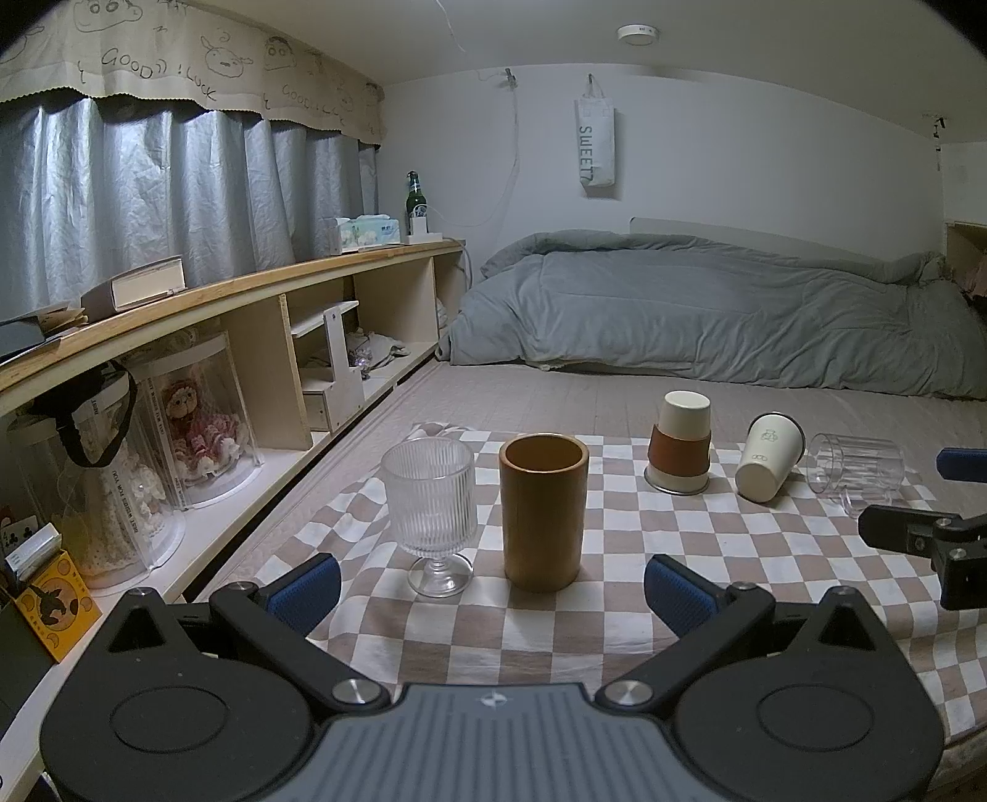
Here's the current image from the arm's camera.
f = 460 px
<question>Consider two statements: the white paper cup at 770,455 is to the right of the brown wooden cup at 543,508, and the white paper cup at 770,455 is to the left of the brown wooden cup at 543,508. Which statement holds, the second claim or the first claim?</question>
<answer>the first claim</answer>
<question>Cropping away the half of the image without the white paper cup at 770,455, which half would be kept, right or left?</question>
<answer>right</answer>
